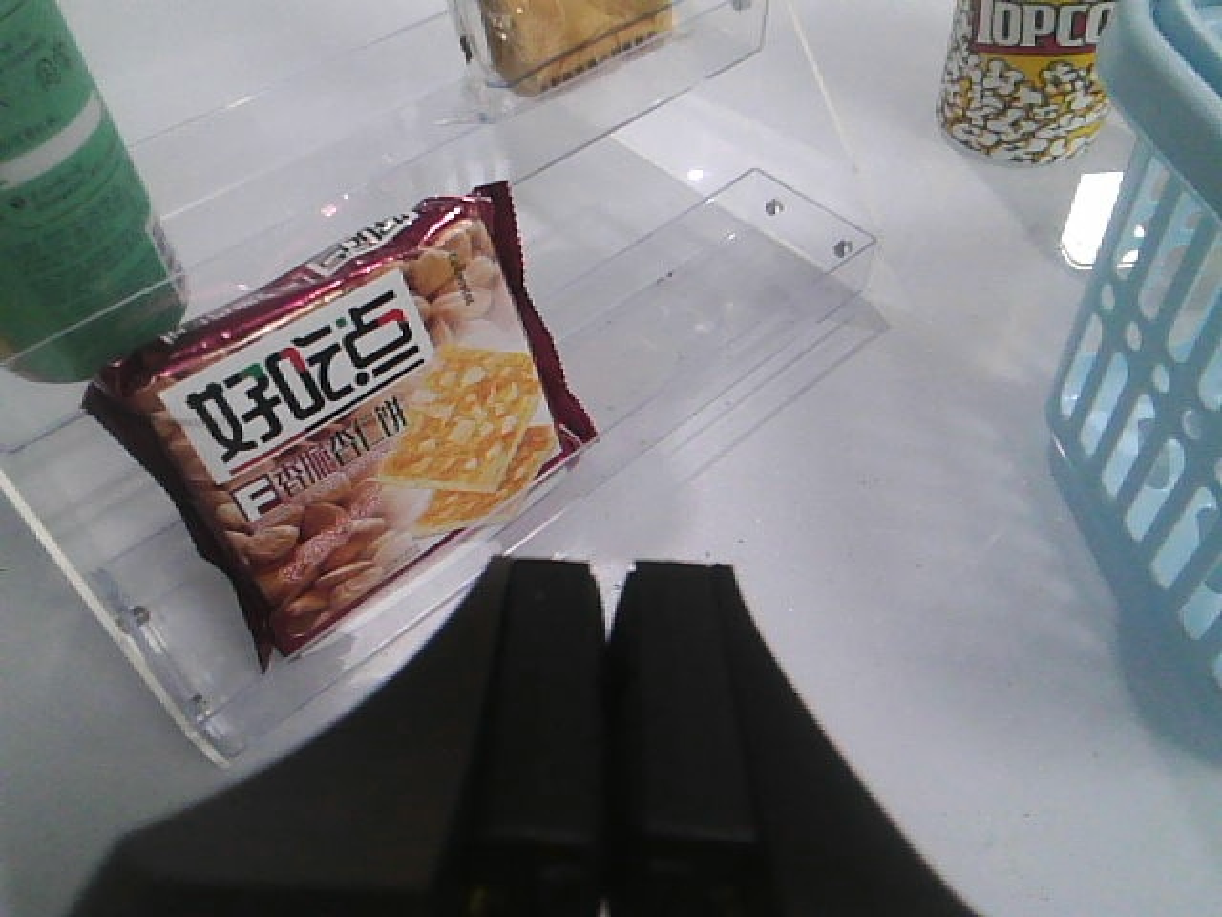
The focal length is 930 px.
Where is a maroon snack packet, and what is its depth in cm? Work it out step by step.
Location: (371, 409)
Opposite edges: (183, 519), (536, 313)
Size in the image = √((536 − 183)² + (519 − 313)²) = 409 px
Real size ≈ 13.7 cm
Distance from the camera = focal length × real size / size in the image = 930 × 13.7 / 409 = 31.2 cm
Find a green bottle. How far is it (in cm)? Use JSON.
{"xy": [83, 247], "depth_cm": 27.1}
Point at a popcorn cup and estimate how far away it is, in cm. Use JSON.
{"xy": [1020, 100], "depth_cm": 49.2}
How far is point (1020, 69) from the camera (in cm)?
48.0
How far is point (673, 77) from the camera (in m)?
0.402
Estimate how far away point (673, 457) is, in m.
0.402
